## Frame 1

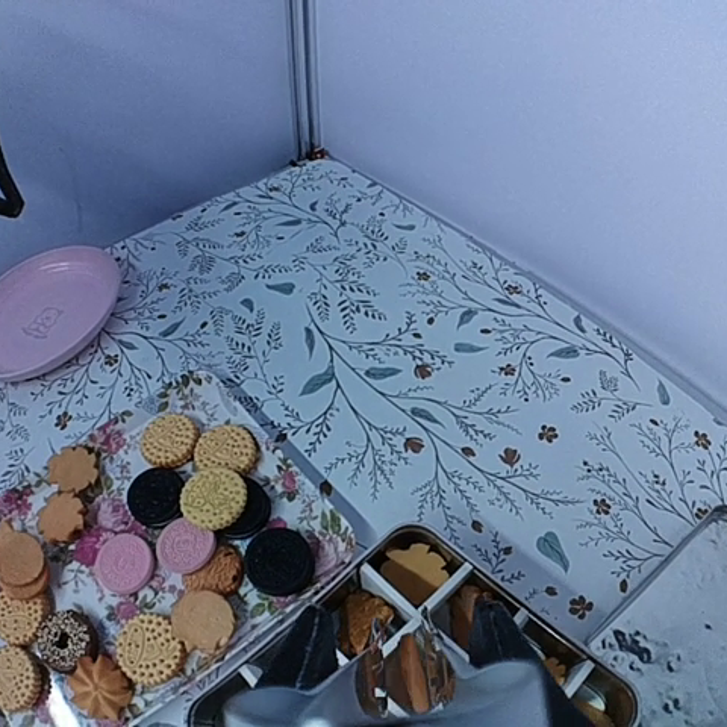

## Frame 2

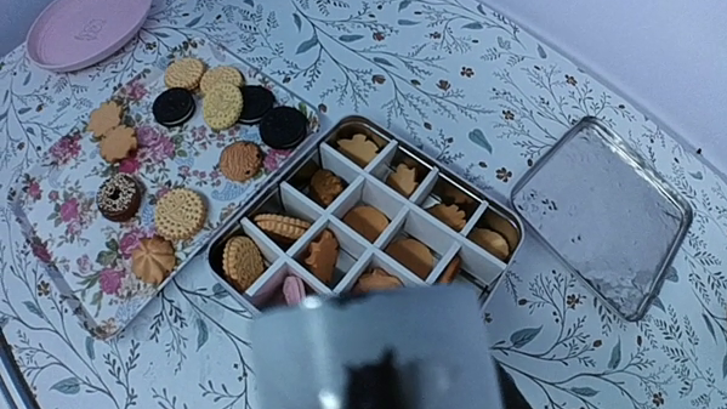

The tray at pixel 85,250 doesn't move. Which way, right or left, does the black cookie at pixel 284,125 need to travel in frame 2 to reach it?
left
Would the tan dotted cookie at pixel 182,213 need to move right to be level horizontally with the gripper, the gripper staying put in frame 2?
yes
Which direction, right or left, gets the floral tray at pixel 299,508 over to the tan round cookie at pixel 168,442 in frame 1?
left
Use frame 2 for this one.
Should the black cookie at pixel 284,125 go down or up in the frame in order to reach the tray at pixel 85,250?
down
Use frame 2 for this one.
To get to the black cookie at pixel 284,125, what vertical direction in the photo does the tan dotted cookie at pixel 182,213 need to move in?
up
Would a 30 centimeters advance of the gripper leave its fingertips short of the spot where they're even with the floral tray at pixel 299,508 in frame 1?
no
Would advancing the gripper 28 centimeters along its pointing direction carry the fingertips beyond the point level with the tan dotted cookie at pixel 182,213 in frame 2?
yes
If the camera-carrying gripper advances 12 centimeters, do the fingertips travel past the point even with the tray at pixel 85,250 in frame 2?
no
